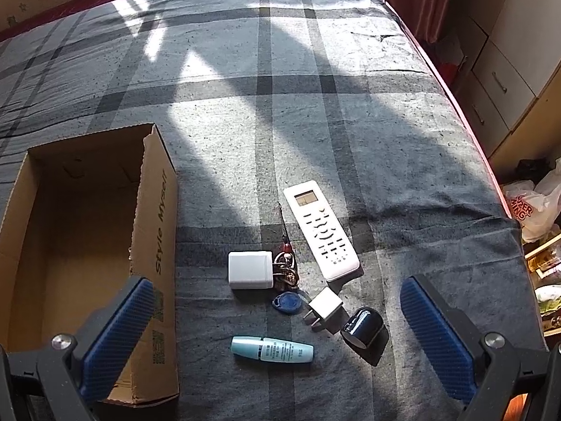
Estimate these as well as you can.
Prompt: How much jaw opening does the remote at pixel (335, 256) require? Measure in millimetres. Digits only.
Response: 45

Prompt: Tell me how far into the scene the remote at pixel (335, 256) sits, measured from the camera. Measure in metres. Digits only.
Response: 0.341

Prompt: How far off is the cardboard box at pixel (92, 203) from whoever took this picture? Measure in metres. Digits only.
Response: 0.390

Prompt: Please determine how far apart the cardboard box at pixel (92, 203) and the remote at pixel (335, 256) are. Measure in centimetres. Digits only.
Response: 35.6

